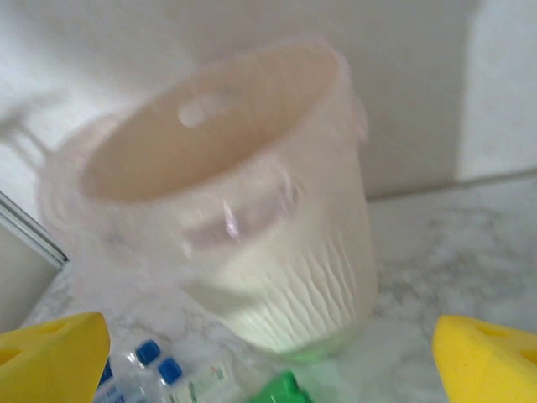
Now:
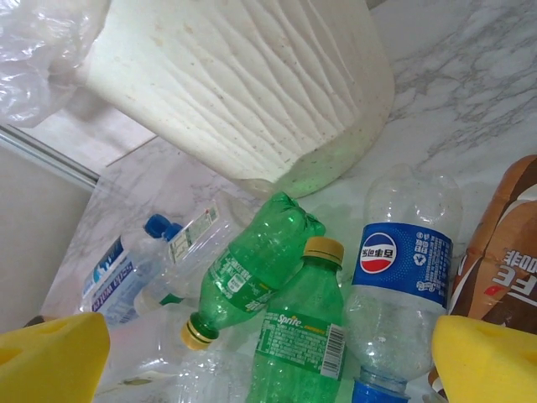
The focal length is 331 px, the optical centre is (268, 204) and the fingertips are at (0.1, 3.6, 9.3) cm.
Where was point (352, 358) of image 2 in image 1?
out of view
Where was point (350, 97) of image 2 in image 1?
[352, 308]
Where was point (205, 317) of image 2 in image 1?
out of view
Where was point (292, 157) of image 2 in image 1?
[300, 342]
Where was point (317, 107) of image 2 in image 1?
[330, 315]
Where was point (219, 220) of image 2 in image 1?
[228, 386]
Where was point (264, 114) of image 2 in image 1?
[294, 319]
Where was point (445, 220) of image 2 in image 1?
out of view
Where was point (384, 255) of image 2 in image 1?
out of view
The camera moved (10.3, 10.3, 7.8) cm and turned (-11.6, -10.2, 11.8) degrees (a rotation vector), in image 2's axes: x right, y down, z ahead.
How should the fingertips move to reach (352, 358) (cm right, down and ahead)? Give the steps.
Match in image 1: out of view, so can't triangulate
Depth by eye ≈ 22.9 cm
Right of the camera ≈ 5.9 cm
Down from the camera ≈ 10.8 cm
Offset = (right, down, depth) - fingertips = (5.9, 10.8, 22.9) - (0.1, 3.6, 9.3) = (5.8, 7.2, 13.6) cm
Between the fingers? no
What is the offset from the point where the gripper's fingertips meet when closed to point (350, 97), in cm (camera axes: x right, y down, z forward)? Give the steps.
Match in image 1: (352, 308)
Lens distortion: small
Without the rotation = (352, 308) rotated by (11.6, 10.2, -11.8) degrees = (427, 217)
Disparity in y = 217 - 97 = 120 px
Pixels from centre = 217 - 204 = 13 px
Depth = (focal length · move down - pixels from centre · move ahead) / disparity = (331 · 10.3 - 13 · 7.8) / 120 = (3409.3 - 101.4) / 120 = 3307.9 / 120 = 27.6 cm
Right of the camera = (x - centre x) · depth / focal length = (350 - 268) · 27.6 / 331 = 6.8 cm
Down from the camera = (y - centre y) · depth / focal length = (97 - 204) · 27.6 / 331 = -8.9 cm
Offset = (right, down, depth) - fingertips = (6.8, -8.9, 27.6) - (0.1, 3.6, 9.3) = (6.7, -12.5, 18.3) cm
Between the fingers? no
